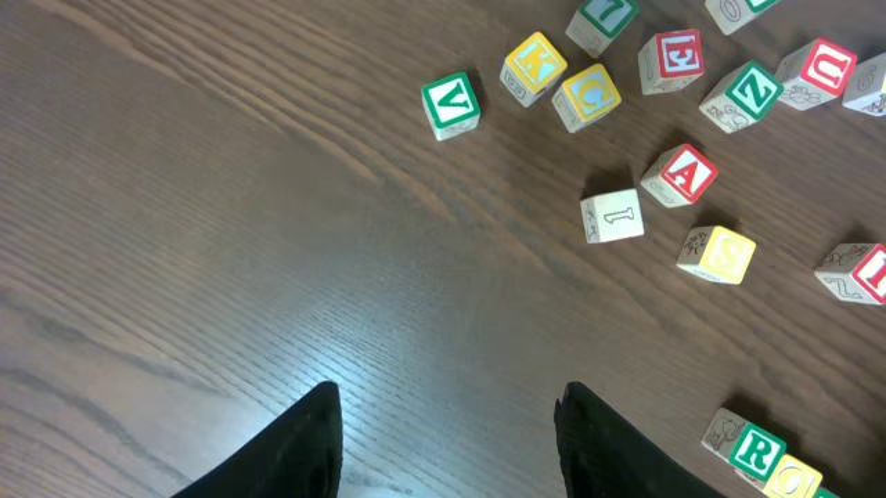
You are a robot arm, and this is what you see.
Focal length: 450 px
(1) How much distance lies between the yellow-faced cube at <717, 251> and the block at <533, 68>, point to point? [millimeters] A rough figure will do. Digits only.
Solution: 167
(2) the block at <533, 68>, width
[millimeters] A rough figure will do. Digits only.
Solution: 38
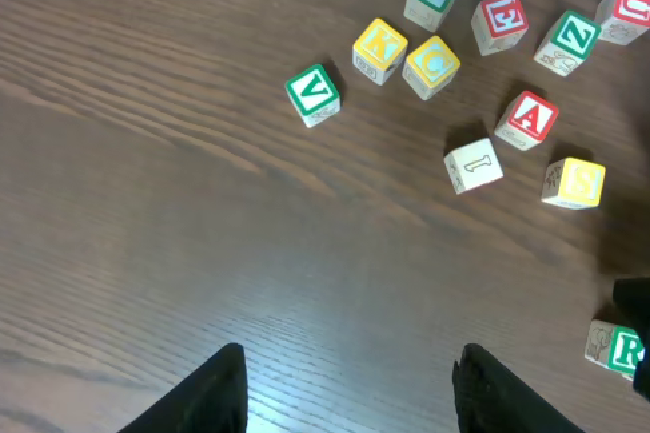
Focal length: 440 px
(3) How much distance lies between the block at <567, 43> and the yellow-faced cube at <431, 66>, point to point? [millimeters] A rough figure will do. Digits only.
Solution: 101
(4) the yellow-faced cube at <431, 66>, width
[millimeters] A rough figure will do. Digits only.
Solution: 38
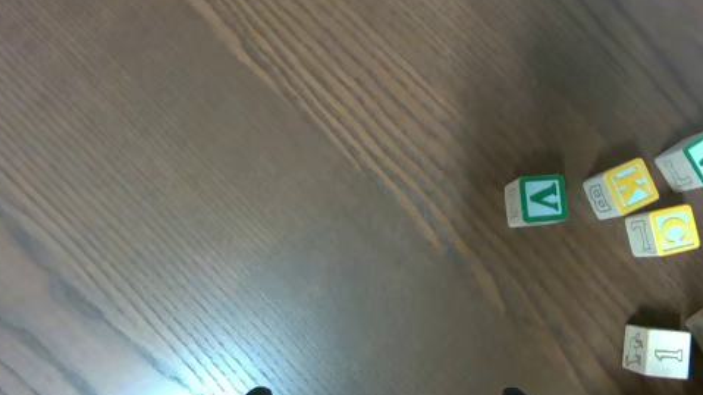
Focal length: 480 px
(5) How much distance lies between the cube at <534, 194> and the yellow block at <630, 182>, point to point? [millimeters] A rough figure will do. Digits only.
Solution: 65
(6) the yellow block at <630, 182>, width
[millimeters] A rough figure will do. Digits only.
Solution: 29
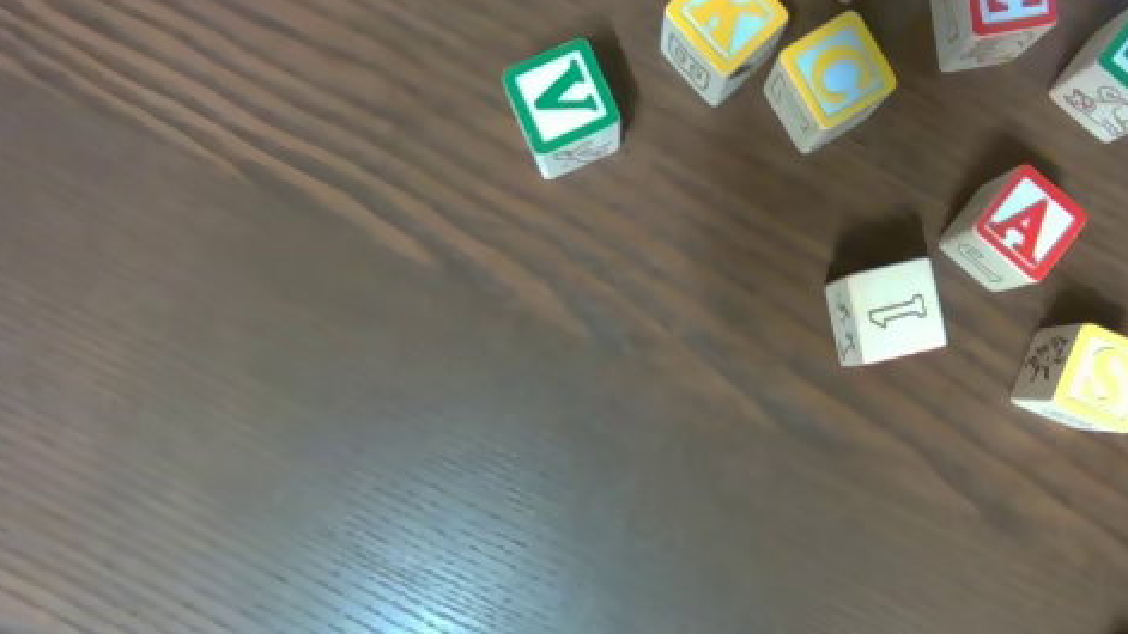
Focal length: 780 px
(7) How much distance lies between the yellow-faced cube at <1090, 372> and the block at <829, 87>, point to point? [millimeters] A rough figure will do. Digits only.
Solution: 129
